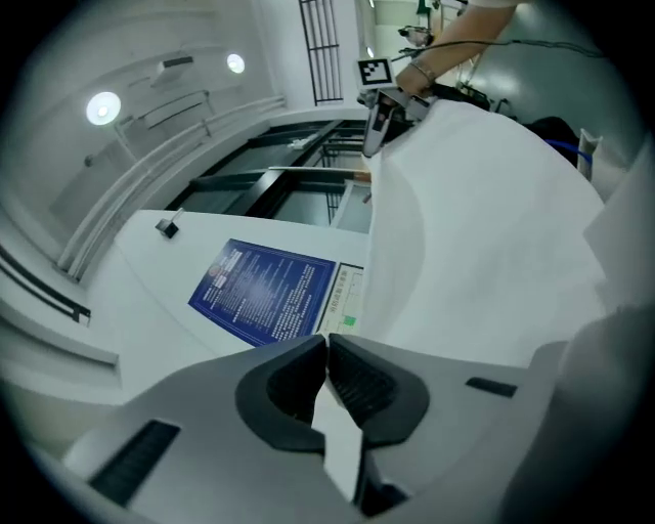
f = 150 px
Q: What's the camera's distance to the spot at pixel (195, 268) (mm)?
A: 521 mm
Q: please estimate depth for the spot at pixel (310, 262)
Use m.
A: 0.477 m
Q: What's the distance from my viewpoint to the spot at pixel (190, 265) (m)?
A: 0.533 m
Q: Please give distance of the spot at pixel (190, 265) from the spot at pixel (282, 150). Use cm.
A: 264.8 cm
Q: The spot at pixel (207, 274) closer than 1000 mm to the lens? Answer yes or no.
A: yes
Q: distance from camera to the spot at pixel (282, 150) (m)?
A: 2.338 m
